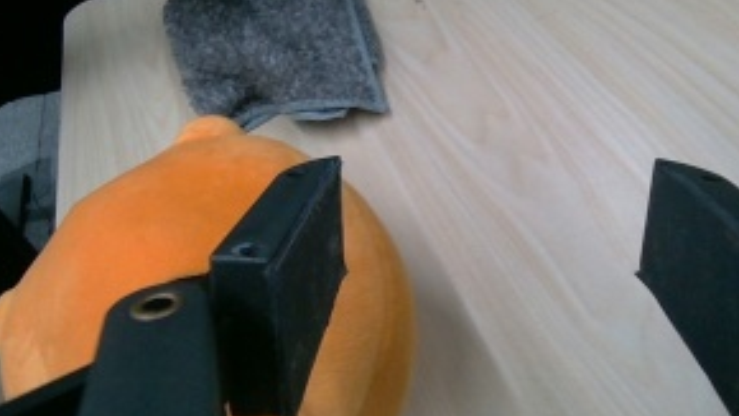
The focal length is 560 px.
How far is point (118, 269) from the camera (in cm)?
15.1
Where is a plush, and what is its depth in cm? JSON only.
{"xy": [138, 236], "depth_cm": 15.5}
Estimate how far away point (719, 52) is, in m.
0.322
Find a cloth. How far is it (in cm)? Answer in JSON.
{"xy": [273, 39], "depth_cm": 33.7}
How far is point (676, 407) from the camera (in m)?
0.204
